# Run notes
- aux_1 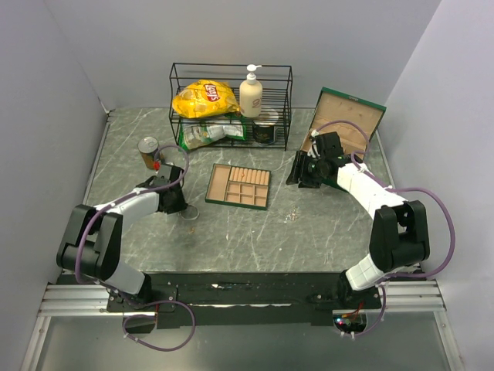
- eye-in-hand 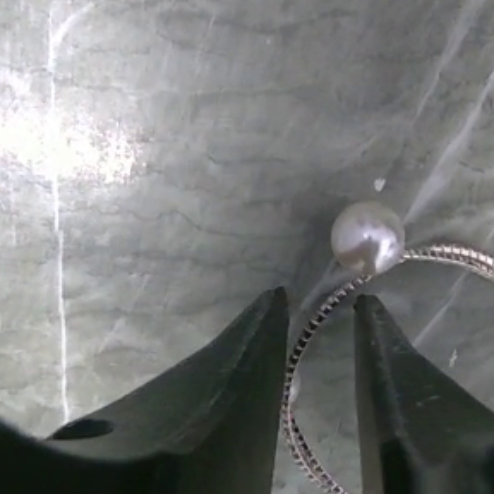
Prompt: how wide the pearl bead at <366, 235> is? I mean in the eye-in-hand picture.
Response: About 0.6 in, judging by the image.

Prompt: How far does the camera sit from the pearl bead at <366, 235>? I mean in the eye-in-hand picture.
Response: It's about 5.7 in away.

